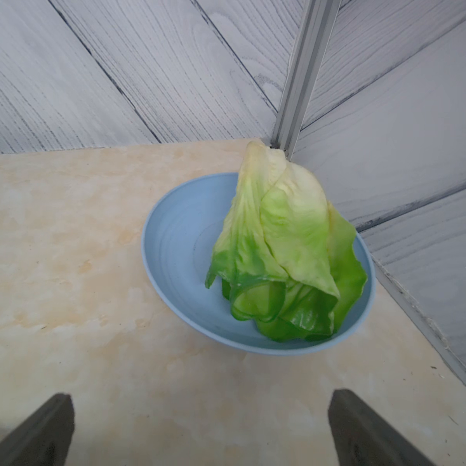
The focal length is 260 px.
Along the tool axis, the plate at <182, 230> sits beyond the tool tip by 16cm.
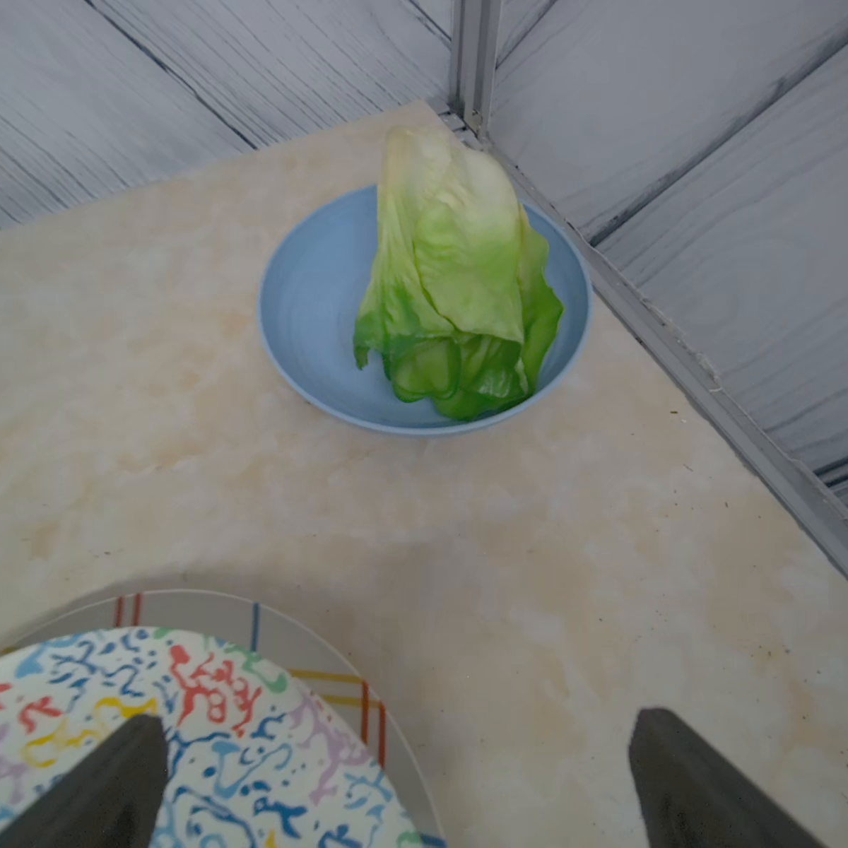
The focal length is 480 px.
Along the tool axis, the plate at <315, 280> sits beyond the tool tip by 24cm.
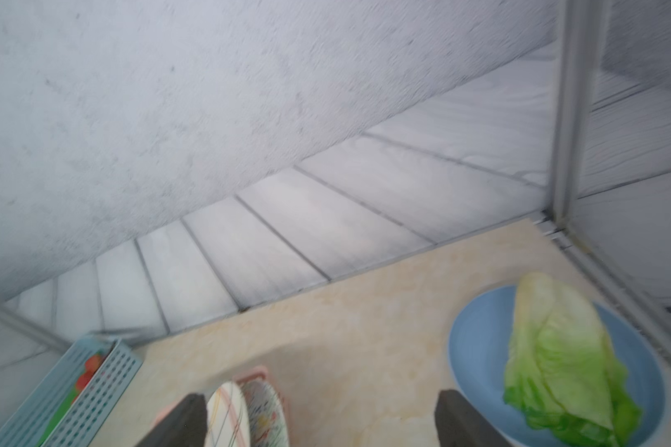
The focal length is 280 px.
Along the tool axis, the plate at <484, 320> sits beyond the tool tip by 22cm.
